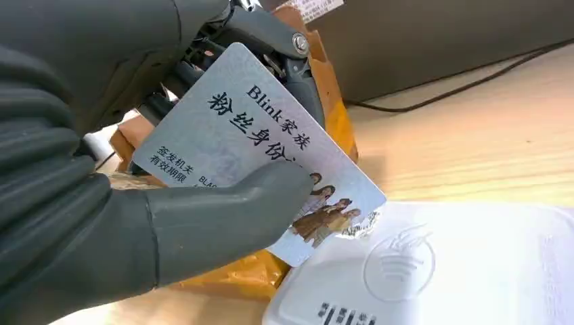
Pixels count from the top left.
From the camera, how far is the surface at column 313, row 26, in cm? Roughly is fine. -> approx. 34 centimeters
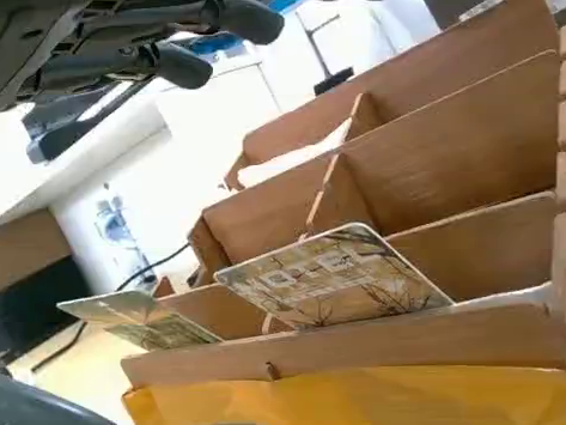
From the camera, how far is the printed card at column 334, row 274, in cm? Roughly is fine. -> approx. 14 centimeters
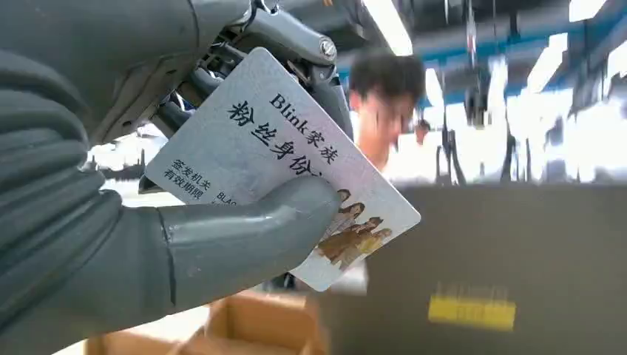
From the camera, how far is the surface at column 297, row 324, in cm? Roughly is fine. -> approx. 28 centimeters
